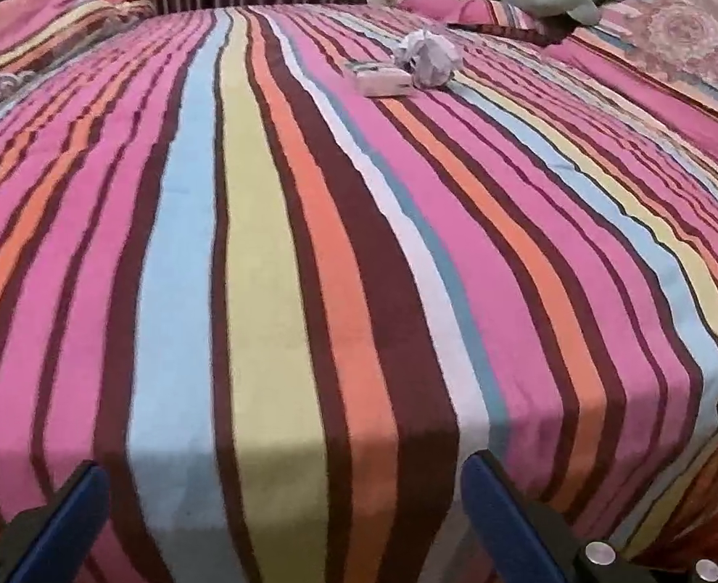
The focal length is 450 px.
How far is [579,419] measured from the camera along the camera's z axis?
16.0 centimetres

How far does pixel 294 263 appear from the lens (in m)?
0.191

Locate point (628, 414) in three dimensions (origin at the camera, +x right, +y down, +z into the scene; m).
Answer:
(0.122, 0.049, 0.166)

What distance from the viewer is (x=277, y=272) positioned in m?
0.186

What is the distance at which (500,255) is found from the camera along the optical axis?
0.209m

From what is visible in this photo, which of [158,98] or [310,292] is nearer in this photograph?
[310,292]

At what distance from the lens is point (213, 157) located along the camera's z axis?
0.265 meters

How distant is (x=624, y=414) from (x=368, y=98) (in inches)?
12.76

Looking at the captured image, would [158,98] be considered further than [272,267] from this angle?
Yes

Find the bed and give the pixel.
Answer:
(270, 251)

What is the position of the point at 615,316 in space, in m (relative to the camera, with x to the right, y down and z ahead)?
(0.126, 0.008, 0.192)

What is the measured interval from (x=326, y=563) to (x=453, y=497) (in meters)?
0.062

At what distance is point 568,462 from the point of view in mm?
163

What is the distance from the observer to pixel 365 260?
0.644 ft

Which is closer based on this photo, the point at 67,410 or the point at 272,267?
the point at 67,410

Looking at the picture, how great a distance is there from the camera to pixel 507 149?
317mm

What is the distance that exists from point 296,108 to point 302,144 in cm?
8.1

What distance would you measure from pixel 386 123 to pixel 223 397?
0.847ft
